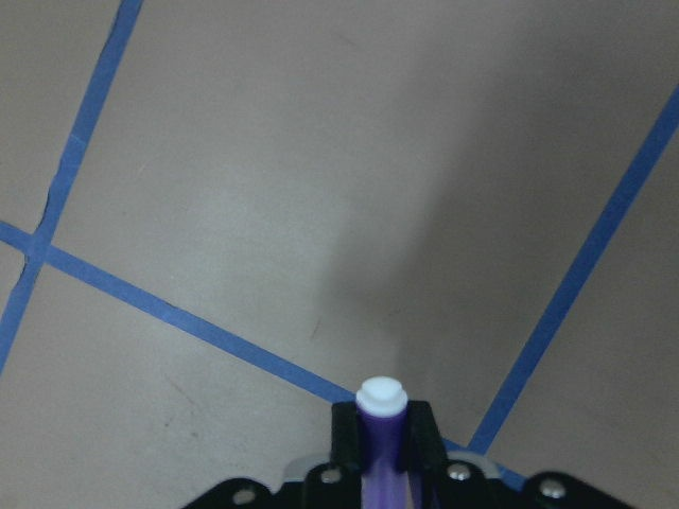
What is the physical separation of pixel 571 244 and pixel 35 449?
295mm

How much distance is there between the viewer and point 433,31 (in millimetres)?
218

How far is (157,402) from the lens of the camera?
10.02 inches

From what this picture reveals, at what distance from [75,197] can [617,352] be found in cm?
27.3

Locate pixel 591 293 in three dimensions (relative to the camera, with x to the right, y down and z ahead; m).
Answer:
(0.118, 0.017, 0.233)

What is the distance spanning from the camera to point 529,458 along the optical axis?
0.248 metres

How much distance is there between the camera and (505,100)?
22.1cm

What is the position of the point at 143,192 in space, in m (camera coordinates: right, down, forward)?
(-0.096, -0.031, 0.237)

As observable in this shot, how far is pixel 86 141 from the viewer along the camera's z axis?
0.771ft

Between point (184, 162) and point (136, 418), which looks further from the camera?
point (136, 418)

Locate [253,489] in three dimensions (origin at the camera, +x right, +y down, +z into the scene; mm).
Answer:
(-19, 50, 106)

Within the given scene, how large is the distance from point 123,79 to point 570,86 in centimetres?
20.4

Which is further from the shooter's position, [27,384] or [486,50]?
[27,384]

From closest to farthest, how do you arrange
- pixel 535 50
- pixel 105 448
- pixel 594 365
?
pixel 535 50 < pixel 594 365 < pixel 105 448

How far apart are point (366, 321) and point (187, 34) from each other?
0.518ft

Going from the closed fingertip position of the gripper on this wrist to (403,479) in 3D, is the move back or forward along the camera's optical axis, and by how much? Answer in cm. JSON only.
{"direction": "back", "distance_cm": 4.9}

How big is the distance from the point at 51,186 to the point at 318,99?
0.449 feet

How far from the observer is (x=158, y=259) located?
0.242 meters

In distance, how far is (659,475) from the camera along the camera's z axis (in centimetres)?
24.6

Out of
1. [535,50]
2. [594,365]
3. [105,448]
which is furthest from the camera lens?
[105,448]

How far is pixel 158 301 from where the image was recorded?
0.807ft

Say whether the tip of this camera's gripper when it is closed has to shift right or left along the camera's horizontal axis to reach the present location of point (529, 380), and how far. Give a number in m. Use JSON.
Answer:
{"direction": "right", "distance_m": 0.080}

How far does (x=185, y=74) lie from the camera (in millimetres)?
227

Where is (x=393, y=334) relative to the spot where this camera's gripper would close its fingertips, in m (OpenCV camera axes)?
(0.012, -0.019, 0.082)

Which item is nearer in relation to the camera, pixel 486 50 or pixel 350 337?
pixel 486 50

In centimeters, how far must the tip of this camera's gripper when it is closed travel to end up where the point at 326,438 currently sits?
10.1

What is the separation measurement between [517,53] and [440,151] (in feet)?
0.174
